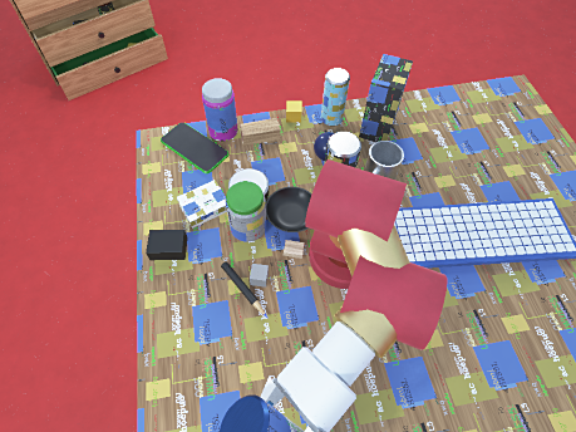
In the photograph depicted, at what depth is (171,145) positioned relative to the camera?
988 millimetres

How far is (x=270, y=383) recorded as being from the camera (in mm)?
598

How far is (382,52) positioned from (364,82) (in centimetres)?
24.5

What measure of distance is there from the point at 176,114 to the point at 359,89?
0.86 m

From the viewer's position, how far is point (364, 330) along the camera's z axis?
55.0 cm

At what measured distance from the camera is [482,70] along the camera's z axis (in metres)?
2.12

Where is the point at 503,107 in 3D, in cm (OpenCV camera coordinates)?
(51.8, -26.3, 107.2)

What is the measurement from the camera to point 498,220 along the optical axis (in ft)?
2.92

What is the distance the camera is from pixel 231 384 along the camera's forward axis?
734mm

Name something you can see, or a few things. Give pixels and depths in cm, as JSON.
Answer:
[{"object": "jar", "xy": [220, 109], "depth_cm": 91.3}, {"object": "can", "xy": [334, 96], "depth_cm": 94.8}, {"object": "keyboard", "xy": [485, 234], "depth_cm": 87.1}, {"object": "box", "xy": [202, 204], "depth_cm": 88.4}]

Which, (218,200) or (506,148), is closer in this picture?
(218,200)

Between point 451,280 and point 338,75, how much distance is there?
1.548 feet

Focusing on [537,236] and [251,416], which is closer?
[251,416]

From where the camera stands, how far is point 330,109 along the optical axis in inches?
38.81

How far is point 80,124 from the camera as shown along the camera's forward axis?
1.91 m

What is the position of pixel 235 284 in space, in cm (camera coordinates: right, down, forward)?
(-9.9, 12.6, 81.5)

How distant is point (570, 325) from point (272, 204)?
574mm
